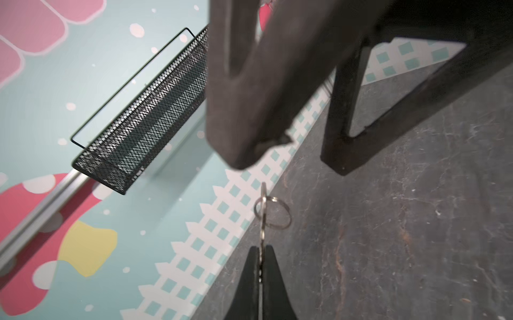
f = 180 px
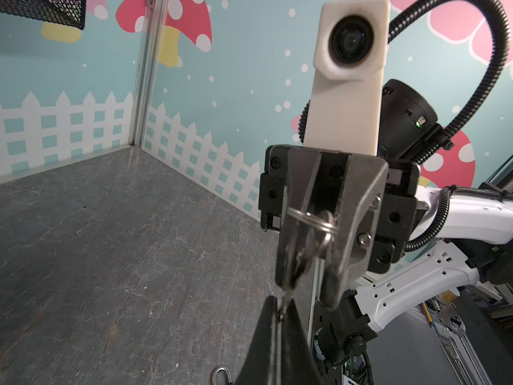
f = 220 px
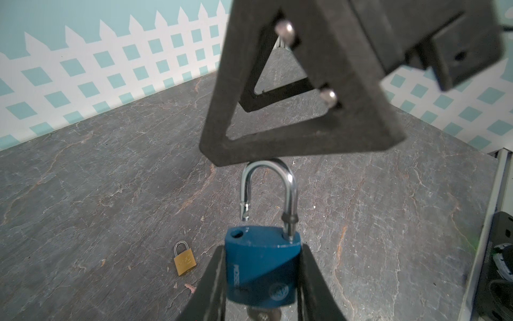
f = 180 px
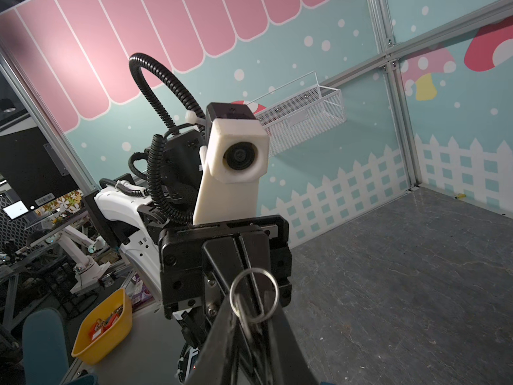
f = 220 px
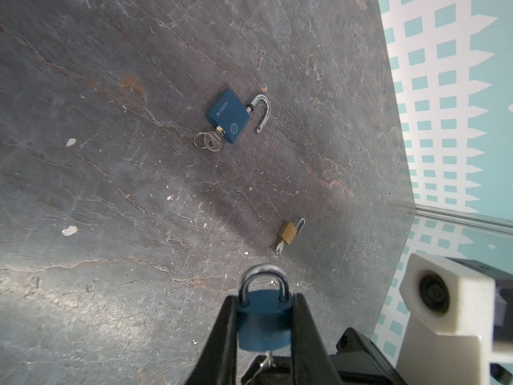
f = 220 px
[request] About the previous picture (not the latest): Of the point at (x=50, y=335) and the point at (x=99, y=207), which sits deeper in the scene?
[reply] The point at (x=50, y=335)
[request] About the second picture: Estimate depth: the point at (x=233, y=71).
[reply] 61.4 centimeters
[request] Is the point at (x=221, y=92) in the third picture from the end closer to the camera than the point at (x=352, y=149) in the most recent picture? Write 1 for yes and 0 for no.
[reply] 1
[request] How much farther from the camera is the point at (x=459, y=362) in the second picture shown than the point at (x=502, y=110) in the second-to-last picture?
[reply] 8.3 centimeters
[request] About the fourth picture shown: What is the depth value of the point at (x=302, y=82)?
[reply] 68.9 centimeters
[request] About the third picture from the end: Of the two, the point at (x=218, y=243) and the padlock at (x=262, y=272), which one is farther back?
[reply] The point at (x=218, y=243)
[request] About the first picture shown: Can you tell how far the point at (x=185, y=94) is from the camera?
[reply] 42.8 centimeters
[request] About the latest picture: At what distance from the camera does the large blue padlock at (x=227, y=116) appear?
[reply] 21.2 centimeters
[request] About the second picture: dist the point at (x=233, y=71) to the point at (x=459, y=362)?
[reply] 101.1 centimeters
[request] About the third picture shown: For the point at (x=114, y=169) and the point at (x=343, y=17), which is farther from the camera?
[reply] The point at (x=114, y=169)
